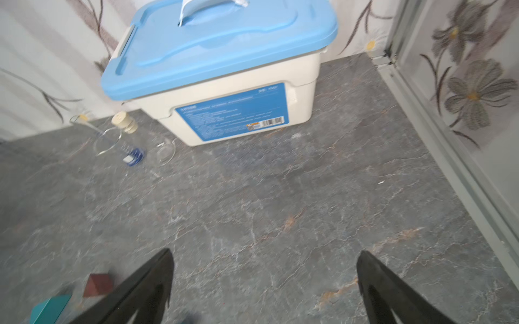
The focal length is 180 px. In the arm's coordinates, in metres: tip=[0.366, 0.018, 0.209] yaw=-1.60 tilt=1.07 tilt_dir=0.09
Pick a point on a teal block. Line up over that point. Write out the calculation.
Teal block: pixel (46, 312)
Where the gripper would land: (292, 279)
Error right in the picture ≈ -0.393 m
Error up in the picture ≈ -0.041 m
Picture right, in the arm's axes = (cos(yaw), sin(yaw)) = (cos(-1.60), sin(-1.60)) = (-0.029, -1.000)
Picture up, in the arm's axes = (-sin(yaw), cos(yaw)) = (1.000, -0.029)
Move = error right × picture right + error up × picture up = -0.393 × (-0.029, -1.000) + (-0.041) × (1.000, -0.029) = (-0.030, 0.394) m
New position = tip + move = (0.366, 0.018) + (-0.030, 0.394) = (0.336, 0.412) m
Length of the move = √((-0.030)² + 0.394²) = 0.395 m
Already lined up (within 0.02 m)? 0.395 ≥ 0.02, so no
